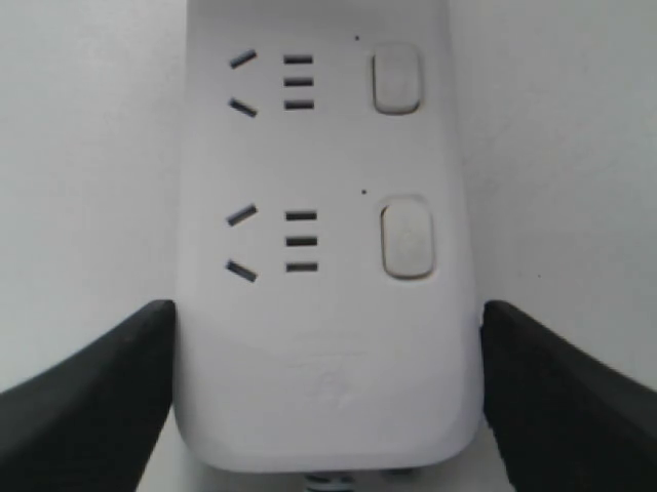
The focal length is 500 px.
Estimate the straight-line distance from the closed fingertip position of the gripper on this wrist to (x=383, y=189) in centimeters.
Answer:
4.2

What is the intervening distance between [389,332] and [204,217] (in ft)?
0.162

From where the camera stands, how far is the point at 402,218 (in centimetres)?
11.8

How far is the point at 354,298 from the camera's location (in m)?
0.113

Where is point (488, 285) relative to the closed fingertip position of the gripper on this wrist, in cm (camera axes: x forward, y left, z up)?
(2.6, -4.5, 1.4)

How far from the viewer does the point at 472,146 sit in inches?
6.11

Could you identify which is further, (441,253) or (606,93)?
(606,93)

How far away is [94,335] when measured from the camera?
140mm

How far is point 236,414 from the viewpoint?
108 millimetres

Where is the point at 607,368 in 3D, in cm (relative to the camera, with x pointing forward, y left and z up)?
(8.8, -4.8, -2.5)

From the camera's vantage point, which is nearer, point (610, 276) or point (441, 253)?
point (441, 253)

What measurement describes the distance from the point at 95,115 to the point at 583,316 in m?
0.154

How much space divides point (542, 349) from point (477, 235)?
0.059 meters

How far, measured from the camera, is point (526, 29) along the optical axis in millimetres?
165

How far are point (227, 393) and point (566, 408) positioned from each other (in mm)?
66

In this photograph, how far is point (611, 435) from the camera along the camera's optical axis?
2.84 inches

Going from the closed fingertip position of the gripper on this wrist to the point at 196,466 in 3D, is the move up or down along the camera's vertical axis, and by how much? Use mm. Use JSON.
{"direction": "down", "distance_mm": 31}

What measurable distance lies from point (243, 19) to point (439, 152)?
0.060 metres

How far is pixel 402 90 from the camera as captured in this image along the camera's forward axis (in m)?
0.128

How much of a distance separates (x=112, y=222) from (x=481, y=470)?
12.2 cm

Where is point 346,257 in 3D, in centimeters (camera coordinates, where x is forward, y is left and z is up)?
(11.5, -0.5, -0.8)

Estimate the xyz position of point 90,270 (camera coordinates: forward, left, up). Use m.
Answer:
(0.144, 0.066, -0.013)

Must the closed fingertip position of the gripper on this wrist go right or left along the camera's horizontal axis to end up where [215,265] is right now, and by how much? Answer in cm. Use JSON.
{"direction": "left", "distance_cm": 2.7}

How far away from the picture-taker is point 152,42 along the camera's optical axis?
0.524 feet

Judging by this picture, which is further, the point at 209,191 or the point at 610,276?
the point at 610,276
